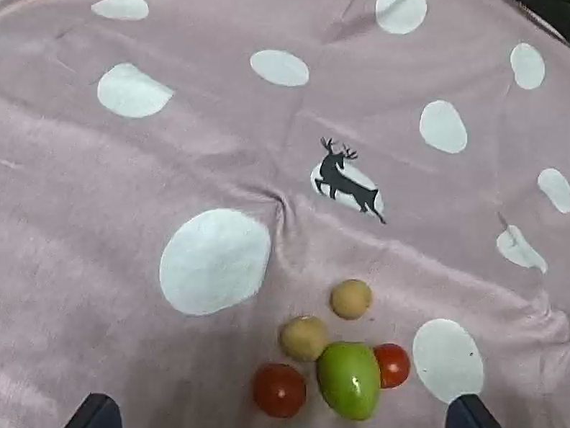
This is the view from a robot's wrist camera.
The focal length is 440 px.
If the red cherry tomato seen at 277,385 were picked up and set down at the pink spotted cloth seen at 101,199, it would have traveled across the image to the left.
The horizontal direction the pink spotted cloth seen at 101,199 must move in the image to reach the green oval fruit seen at 349,369 is right.
The pink spotted cloth seen at 101,199 is the target; the vertical direction the red cherry tomato seen at 277,385 needs to travel in the image is up.
the on-screen vertical direction for getting the green oval fruit seen at 349,369 to the pink spotted cloth seen at 101,199 is up
